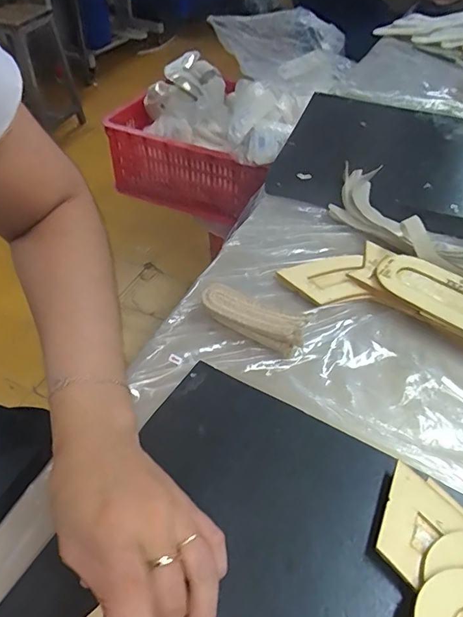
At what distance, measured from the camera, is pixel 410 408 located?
15.11 inches

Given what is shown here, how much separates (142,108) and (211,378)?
3.617 feet

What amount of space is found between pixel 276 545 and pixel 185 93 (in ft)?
3.67

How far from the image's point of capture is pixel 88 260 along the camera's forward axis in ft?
1.14

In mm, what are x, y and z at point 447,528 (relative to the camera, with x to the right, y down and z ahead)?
(137, 139, 278)

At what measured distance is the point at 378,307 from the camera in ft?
1.54

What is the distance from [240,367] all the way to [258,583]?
0.18 metres

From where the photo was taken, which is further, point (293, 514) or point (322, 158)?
point (322, 158)

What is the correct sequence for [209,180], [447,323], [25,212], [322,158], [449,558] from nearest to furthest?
[449,558] < [25,212] < [447,323] < [322,158] < [209,180]

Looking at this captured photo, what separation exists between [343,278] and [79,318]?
0.28 m

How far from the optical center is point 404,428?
0.37 metres

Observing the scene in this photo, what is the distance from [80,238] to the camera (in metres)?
0.34

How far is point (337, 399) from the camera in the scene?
1.261ft

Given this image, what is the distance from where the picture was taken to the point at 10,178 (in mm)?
314

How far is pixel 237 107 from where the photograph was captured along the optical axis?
1076mm

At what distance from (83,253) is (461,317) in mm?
343

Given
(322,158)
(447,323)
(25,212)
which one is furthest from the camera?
(322,158)

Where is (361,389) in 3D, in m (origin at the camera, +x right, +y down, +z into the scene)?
(0.114, 0.072, 0.396)

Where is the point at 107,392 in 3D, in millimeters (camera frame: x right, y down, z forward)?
(-81, 56, 293)

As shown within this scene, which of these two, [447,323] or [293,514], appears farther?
[447,323]

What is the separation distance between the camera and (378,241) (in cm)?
53.8

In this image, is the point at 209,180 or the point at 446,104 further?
the point at 209,180

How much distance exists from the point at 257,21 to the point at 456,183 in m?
0.67
